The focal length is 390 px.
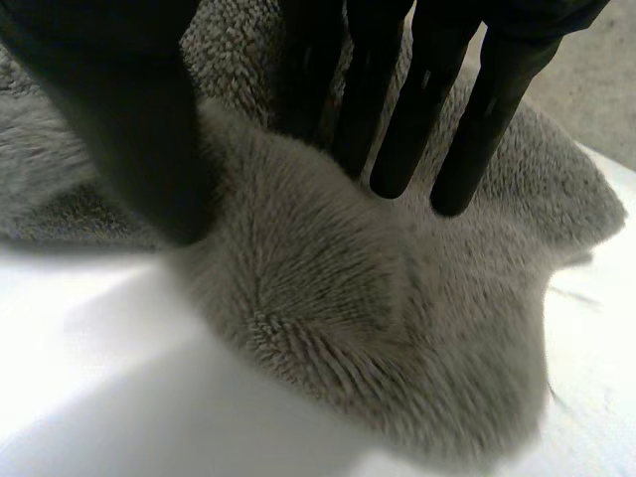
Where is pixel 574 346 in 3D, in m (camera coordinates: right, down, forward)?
(0.117, 0.050, 0.174)

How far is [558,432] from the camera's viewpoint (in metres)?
0.136

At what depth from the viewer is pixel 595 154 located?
58.1 centimetres

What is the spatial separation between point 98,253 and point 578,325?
0.213 metres

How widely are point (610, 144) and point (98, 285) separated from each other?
27.56 inches

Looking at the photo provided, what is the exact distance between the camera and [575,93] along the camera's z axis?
59.0 cm

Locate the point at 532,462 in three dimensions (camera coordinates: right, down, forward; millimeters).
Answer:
(71, 74, 127)

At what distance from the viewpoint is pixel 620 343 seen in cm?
18.7

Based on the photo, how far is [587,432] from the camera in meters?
0.139

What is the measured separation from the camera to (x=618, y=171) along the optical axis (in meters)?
0.538

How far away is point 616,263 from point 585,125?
436 mm

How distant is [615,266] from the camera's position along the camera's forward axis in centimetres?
25.5

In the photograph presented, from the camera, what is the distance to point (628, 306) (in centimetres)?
21.8

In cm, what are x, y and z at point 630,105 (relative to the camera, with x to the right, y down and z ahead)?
(45.1, -18.5, 55.4)

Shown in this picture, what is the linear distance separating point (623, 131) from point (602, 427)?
0.590 metres

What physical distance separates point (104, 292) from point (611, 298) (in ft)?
0.835

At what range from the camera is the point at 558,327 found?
0.594 feet

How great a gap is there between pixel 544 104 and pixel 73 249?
69.6 centimetres
